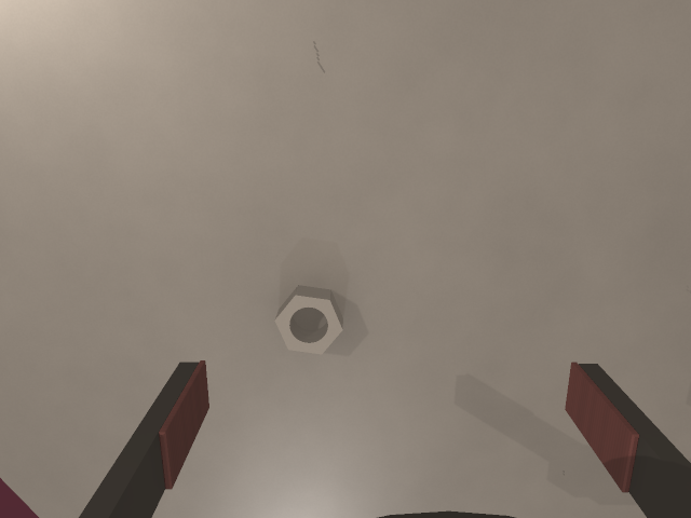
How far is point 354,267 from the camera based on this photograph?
23.4 cm

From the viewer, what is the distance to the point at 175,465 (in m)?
0.11

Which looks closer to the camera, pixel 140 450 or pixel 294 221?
pixel 140 450

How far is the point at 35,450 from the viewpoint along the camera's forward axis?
26.2cm

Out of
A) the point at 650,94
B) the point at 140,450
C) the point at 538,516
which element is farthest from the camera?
the point at 538,516

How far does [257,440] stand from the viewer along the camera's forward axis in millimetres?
259

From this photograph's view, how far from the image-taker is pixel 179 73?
213 millimetres

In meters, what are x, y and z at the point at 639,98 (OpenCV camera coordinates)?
(0.119, -0.065, 0.214)

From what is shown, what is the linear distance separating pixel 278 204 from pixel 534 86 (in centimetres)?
11.6

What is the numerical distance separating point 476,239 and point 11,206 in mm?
202

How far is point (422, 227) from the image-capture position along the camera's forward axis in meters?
0.23

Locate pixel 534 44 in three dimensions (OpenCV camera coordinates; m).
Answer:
(0.075, -0.085, 0.209)

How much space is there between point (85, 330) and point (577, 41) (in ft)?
0.80

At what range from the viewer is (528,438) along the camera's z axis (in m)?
0.26

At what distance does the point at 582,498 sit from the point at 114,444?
0.23m

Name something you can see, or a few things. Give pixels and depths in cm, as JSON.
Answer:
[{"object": "nut", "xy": [305, 336], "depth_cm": 23.6}]

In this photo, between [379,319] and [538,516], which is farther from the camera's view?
[538,516]

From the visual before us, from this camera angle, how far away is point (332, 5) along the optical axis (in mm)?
205
